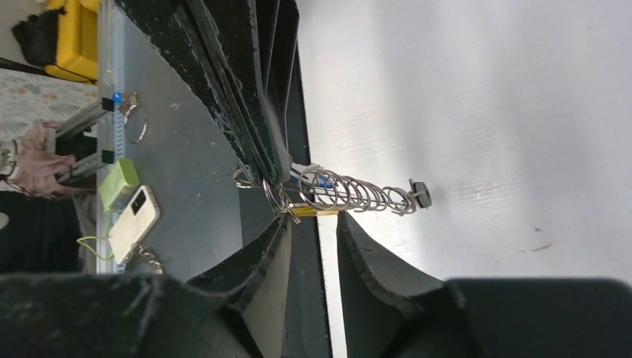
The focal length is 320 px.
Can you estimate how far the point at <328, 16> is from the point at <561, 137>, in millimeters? 314mm
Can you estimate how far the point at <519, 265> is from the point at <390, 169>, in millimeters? 157mm
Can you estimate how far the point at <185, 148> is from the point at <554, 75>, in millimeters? 538mm
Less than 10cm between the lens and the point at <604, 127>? no
